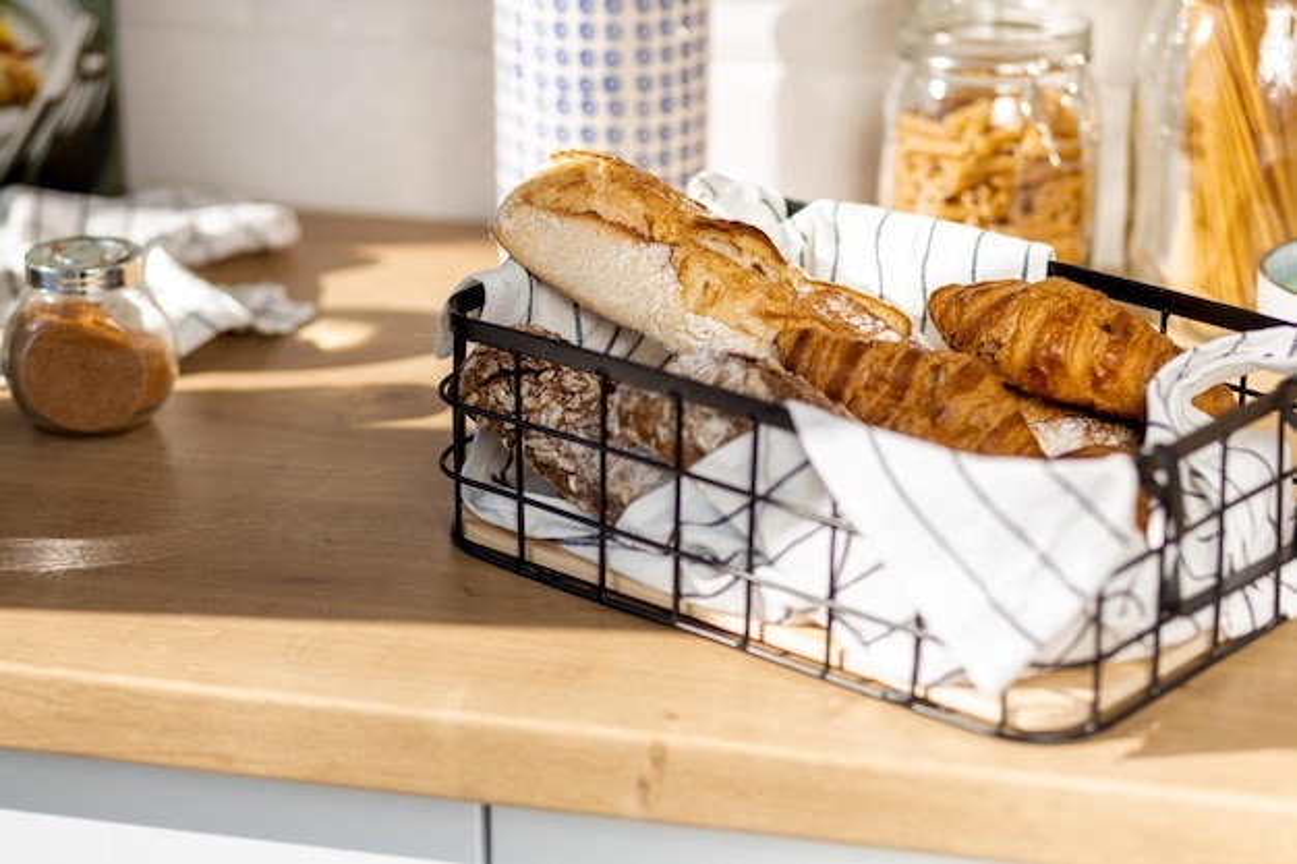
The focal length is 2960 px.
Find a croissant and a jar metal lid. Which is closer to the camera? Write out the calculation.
Croissant: at (1061, 342), depth ≈ 121.1 cm
Jar metal lid: at (83, 264), depth ≈ 136.4 cm
Depths: 121.1 < 136.4
Answer: croissant
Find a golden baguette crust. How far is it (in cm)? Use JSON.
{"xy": [670, 264], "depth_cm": 125.1}
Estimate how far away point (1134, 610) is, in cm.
112.4
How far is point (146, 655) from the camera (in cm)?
118.1
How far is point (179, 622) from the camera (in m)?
1.208
